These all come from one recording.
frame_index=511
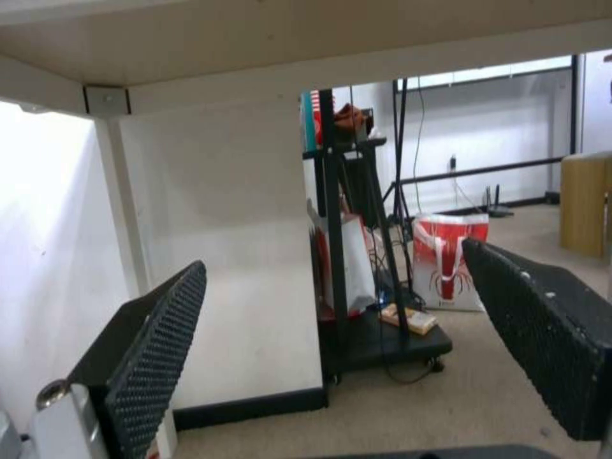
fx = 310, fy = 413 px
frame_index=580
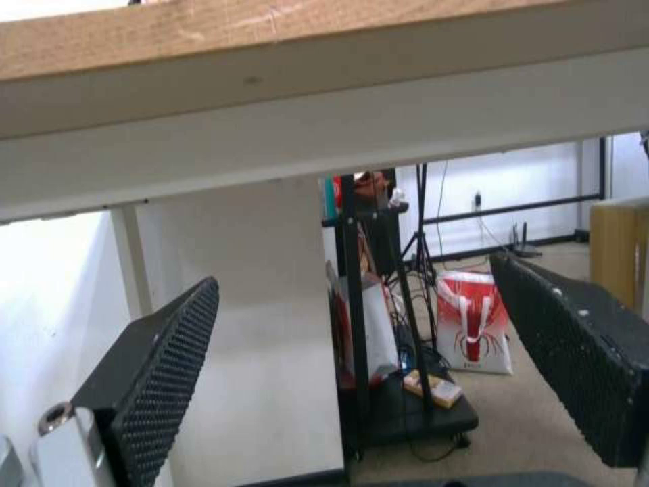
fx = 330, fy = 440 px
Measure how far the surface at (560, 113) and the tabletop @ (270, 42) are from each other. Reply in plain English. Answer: I get 24.6 cm.
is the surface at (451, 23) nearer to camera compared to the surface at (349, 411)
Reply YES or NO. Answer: YES
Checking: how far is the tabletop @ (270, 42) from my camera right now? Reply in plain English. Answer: Around 16.3 cm.
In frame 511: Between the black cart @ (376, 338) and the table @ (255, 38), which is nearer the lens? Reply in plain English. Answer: It looks like the table is nearer.
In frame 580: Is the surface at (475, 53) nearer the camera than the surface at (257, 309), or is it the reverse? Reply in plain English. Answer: The surface at (475, 53) is closer to the camera.
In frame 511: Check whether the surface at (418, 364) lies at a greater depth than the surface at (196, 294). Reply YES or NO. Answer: YES
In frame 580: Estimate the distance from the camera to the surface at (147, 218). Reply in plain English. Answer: Estimated at 82.4 cm.
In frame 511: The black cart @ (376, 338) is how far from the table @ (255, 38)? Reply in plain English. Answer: Around 81.5 cm.
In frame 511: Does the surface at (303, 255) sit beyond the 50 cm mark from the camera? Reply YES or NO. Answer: YES
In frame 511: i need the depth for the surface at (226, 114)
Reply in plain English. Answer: Close to 79.8 cm.
